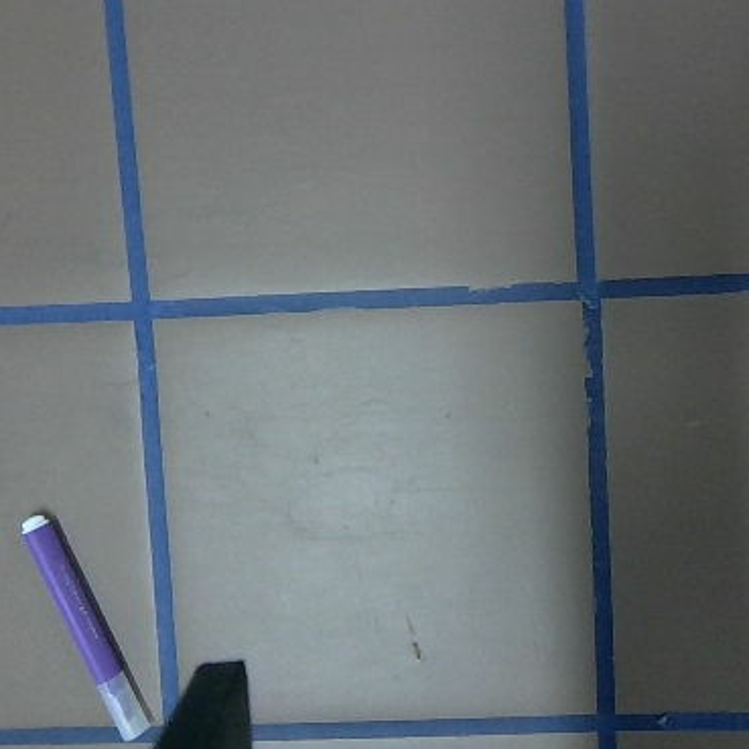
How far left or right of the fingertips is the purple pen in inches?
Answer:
The off-center distance of the purple pen from the gripper centerline is 9.0 inches to the left.
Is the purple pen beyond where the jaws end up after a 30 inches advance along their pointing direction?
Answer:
no
